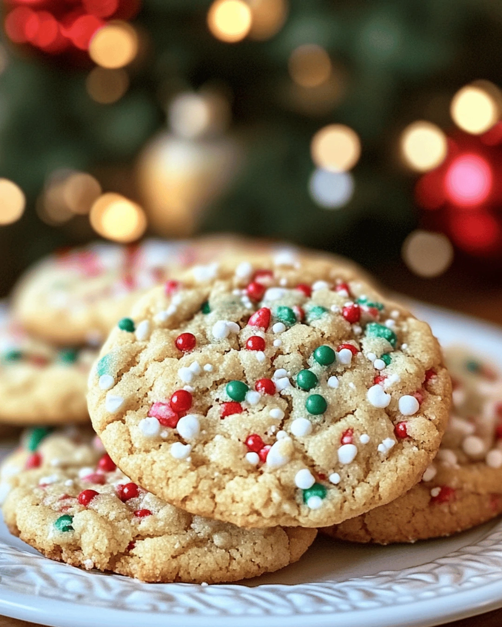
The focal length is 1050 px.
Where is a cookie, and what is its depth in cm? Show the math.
Pixel: (271, 393)
Edges: (90, 385), (449, 401)
Apparent size = sqrt((449 - 90)^2 + (401 - 385)^2) = 359 px
Actual size: about 7.9 cm
Depth = focal length * actual size / apparent size = 1050 * 7.9 / 359 = 23.1 cm
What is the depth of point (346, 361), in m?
0.234
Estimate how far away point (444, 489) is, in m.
0.239
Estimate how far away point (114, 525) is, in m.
0.227
